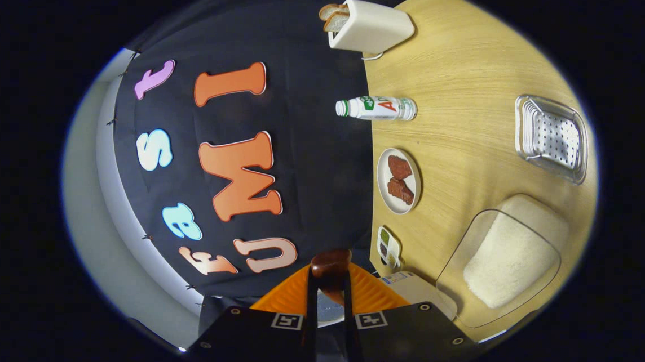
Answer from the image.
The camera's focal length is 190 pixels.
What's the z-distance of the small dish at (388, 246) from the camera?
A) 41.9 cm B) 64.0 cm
B)

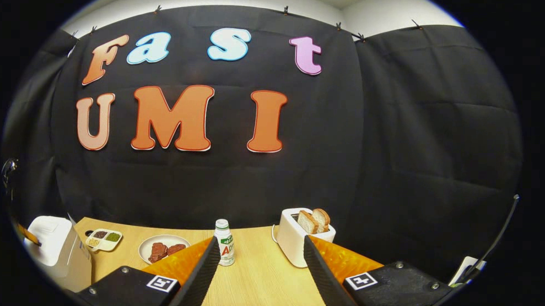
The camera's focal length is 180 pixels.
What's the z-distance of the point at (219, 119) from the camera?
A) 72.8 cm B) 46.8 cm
A)

